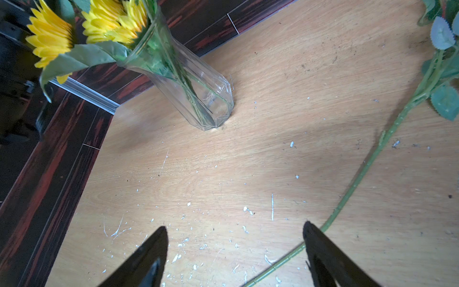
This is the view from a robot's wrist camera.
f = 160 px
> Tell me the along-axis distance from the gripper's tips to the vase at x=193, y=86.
22.2 centimeters
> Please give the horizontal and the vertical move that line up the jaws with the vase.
left by 6.8 centimeters; up by 4.6 centimeters
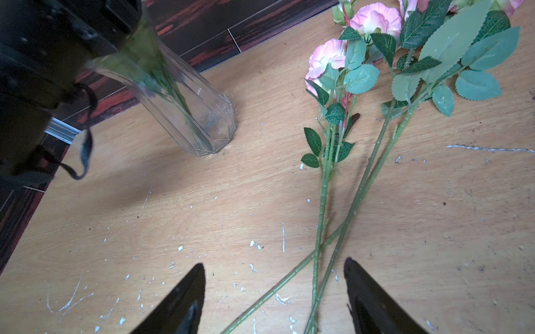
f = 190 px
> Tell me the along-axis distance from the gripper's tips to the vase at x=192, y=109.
21.6 centimeters
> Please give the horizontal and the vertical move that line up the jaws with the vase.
left by 11.7 centimeters; up by 3.4 centimeters
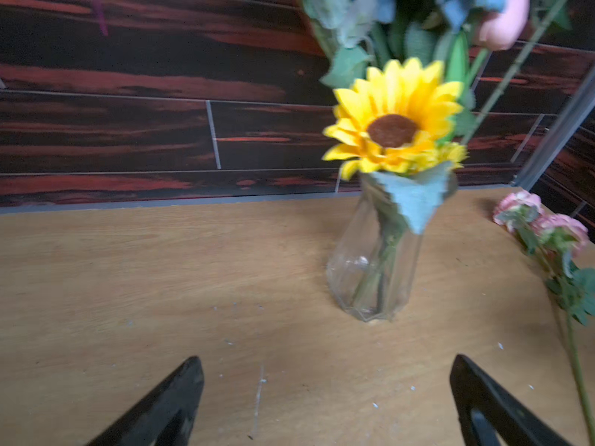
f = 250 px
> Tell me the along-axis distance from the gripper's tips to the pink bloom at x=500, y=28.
17.3 centimeters
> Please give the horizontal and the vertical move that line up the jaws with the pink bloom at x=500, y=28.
right by 13.8 centimeters; up by 12.9 centimeters
